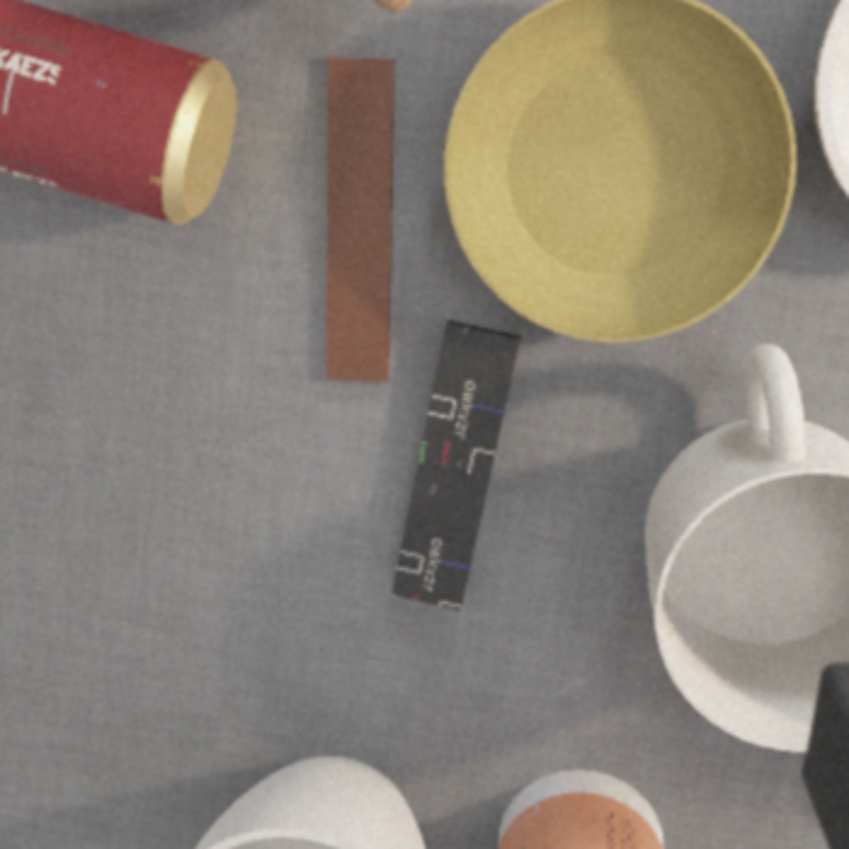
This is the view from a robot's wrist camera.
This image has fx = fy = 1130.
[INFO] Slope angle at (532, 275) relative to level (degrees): 40°
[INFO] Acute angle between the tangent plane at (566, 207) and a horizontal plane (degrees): 0°
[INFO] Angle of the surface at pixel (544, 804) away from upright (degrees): 1°
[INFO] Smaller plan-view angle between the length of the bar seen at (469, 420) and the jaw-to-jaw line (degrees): 77°
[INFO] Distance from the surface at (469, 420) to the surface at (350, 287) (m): 0.06 m
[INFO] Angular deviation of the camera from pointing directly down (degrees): 16°
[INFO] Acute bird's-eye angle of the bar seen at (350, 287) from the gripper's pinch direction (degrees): 87°
